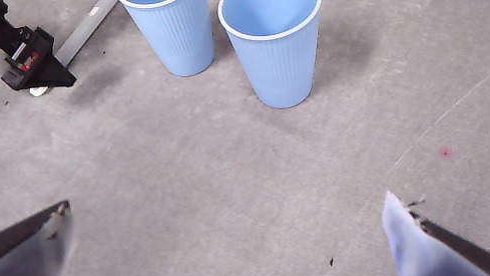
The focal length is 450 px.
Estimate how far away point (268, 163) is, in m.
0.400
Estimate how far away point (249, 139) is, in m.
0.419
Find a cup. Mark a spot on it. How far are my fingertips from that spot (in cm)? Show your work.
Where the fingertips would meet: at (233, 214), depth: about 13.4 cm
Cup: at (270, 10), depth: about 40.5 cm
Ahead = object depth - fingertip depth = 40.5 - 13.4 = 27.1 cm
Right of the fingertips: about 3.2 cm
Down from the fingertips: about -13.0 cm
Total distance = sqrt(ahead^2 + right^2 + down^2) = sqrt(27.1^2 + 3.2^2 + (-13.0)^2) = 30.2 cm
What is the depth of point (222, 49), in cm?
48.9
